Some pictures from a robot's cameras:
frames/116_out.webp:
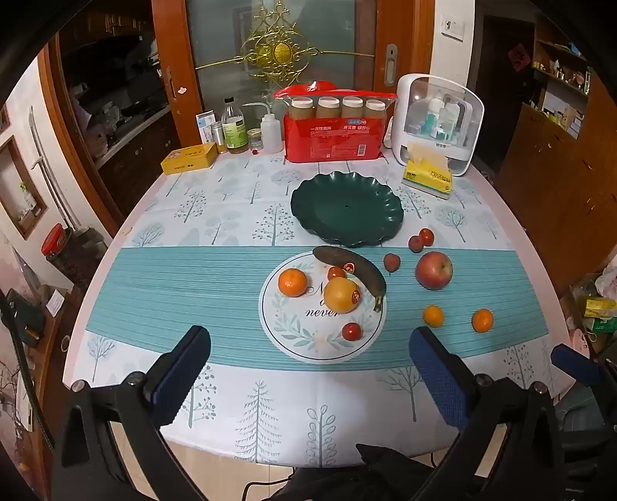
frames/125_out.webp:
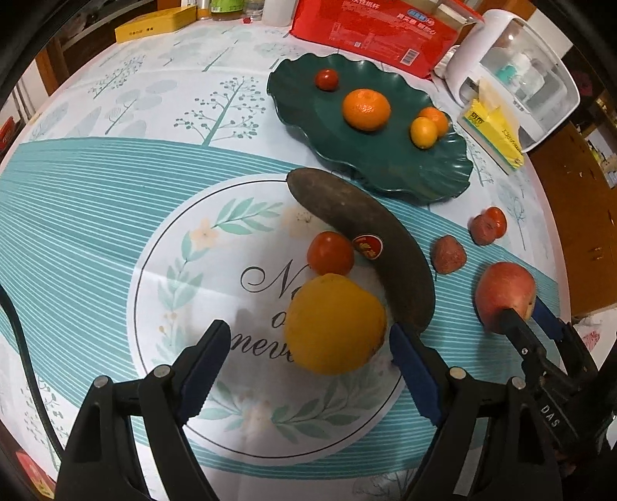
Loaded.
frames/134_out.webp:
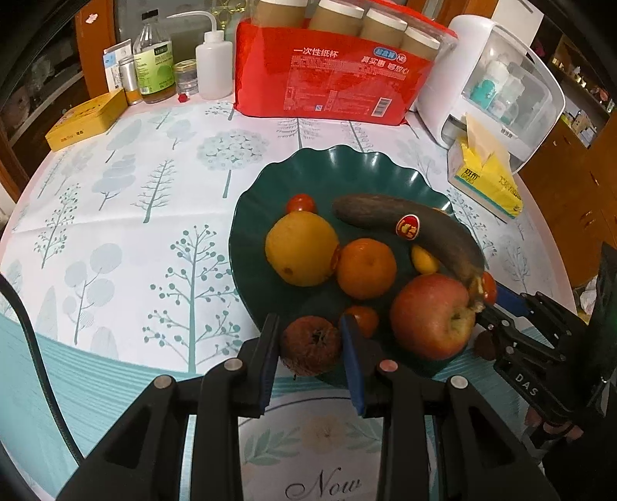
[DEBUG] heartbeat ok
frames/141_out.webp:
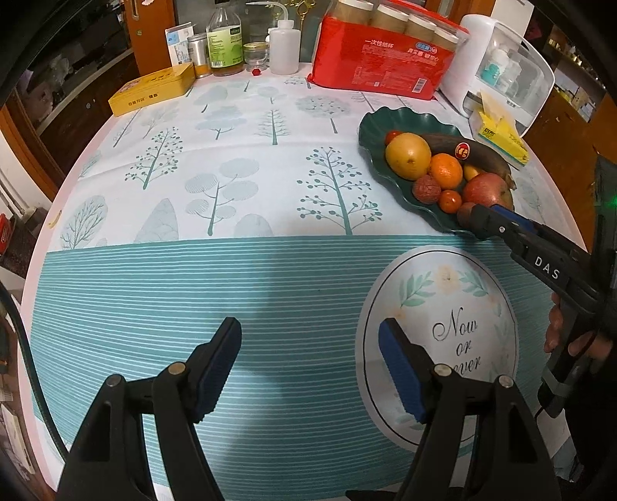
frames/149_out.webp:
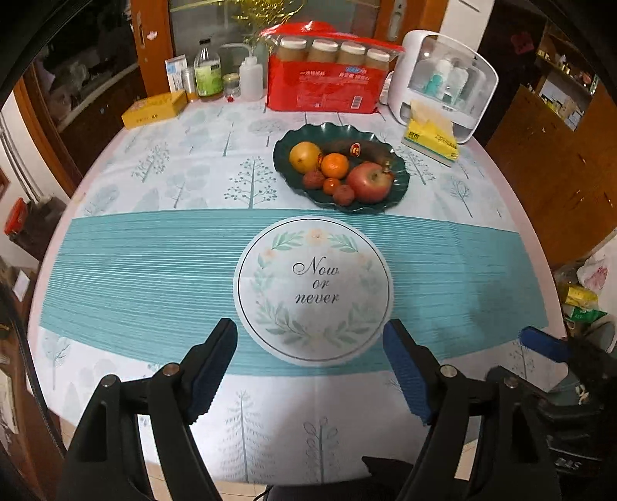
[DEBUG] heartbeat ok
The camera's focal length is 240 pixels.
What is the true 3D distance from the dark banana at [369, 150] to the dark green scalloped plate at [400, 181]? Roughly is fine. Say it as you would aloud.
Eight centimetres.
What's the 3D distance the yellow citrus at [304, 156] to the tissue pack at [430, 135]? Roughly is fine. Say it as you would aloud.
Thirty-two centimetres.
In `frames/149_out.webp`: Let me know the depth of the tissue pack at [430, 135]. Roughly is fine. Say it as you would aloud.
Forty-two centimetres.
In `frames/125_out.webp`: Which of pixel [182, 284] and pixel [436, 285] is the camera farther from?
Pixel [436, 285].
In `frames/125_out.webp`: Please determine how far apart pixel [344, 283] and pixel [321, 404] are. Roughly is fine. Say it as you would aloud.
Eight centimetres.
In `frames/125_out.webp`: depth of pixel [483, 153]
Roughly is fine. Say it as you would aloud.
Twenty-eight centimetres.
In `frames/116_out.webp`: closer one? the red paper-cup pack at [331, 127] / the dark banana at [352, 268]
The dark banana.
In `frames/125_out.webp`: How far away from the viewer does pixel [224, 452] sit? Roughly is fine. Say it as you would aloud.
Ten centimetres.
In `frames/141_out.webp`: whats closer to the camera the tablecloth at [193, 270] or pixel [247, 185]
The tablecloth at [193, 270].
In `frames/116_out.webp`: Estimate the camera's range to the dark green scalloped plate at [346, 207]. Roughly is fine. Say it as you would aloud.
Fifty centimetres.
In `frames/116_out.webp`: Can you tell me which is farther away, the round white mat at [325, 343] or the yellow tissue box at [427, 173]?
The yellow tissue box.
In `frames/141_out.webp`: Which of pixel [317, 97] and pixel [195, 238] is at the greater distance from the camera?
Pixel [317, 97].
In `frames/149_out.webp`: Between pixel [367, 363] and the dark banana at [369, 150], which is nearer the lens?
Pixel [367, 363].
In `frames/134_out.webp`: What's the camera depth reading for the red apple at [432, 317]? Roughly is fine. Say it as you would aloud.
Thirteen centimetres.
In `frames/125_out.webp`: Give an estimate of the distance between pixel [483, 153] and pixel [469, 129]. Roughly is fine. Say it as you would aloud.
Five centimetres.
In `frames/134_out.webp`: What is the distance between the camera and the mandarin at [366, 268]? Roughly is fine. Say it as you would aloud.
Sixteen centimetres.
